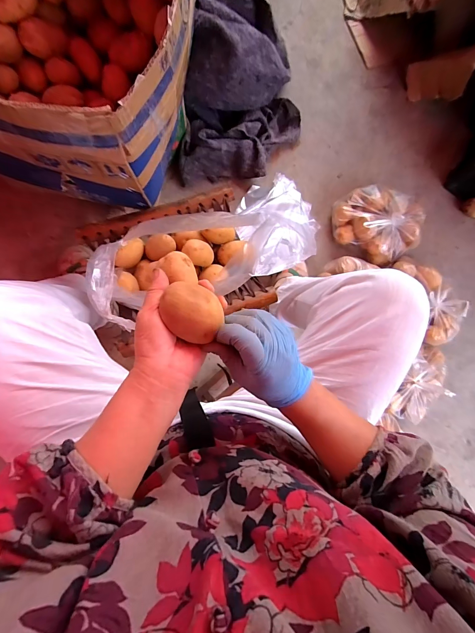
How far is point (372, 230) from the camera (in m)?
0.789
